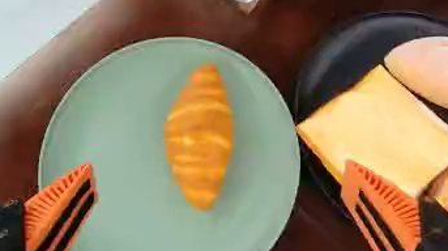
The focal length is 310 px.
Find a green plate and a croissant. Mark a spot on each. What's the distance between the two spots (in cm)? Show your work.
Green plate: pixel (152, 250), depth ≈ 29.5 cm
Croissant: pixel (199, 120), depth ≈ 29.4 cm
Offset across the image ≈ 13.0 cm
Depth offset = 29.5 − 29.4 = 0.1 cm
Distance = √(offset across the image² + depth offset²) = √(13.0² + 0.1²) = 13.0 cm
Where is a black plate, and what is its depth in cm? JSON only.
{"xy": [355, 47], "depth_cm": 35.7}
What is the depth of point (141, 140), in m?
0.330
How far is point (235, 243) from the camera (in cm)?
29.3
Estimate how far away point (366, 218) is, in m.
0.153
